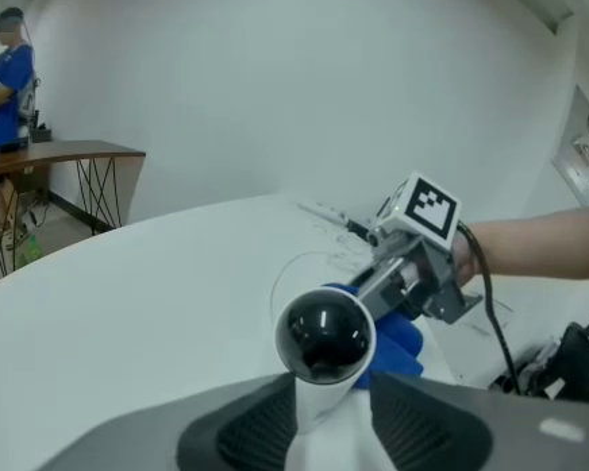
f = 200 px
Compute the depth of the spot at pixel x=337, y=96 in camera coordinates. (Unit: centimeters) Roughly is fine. Around 86 centimeters.
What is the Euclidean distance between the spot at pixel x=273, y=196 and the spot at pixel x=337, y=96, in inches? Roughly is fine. The distance is about 22 inches.
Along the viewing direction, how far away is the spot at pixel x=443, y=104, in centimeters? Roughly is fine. 73 centimeters.
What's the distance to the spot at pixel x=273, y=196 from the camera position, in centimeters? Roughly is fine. 94 centimeters or so.
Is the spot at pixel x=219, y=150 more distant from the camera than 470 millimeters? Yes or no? yes
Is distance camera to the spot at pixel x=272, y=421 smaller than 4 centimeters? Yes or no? no
